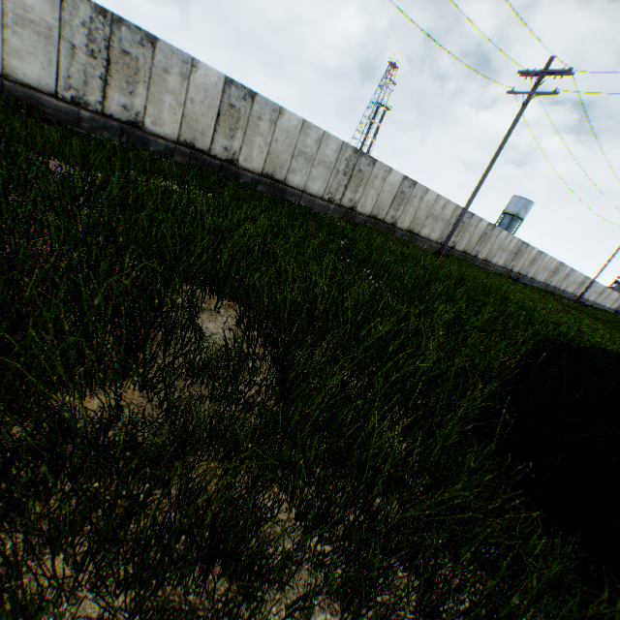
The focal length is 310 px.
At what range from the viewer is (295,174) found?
49.8 ft

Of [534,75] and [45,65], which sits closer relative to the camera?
[45,65]

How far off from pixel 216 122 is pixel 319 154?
5027mm

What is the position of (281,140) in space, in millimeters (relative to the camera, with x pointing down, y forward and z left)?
(-7651, 14031, 1294)

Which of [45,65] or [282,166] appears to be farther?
[282,166]

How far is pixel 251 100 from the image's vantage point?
1264cm

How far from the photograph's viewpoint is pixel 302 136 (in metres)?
14.4

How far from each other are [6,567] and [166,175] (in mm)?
9502

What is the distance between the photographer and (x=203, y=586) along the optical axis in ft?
4.41

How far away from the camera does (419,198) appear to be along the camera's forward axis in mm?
19953

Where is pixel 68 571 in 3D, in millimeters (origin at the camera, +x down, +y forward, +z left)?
(1078, 1280, 998)

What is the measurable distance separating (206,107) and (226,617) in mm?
14591

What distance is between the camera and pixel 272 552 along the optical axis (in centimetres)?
129

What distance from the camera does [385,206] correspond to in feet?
62.1

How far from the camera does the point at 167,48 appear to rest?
420 inches

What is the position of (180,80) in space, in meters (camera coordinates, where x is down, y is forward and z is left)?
(-8.33, 11.27, 4.70)

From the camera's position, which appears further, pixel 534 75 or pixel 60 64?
pixel 534 75

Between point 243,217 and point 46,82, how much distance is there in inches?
350

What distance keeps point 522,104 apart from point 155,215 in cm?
1718

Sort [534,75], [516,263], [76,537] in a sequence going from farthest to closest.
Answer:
[516,263] > [534,75] > [76,537]

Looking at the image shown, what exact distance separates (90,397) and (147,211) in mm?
3622

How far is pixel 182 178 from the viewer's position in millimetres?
9828

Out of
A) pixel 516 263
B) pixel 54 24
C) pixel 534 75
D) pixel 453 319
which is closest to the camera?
pixel 453 319
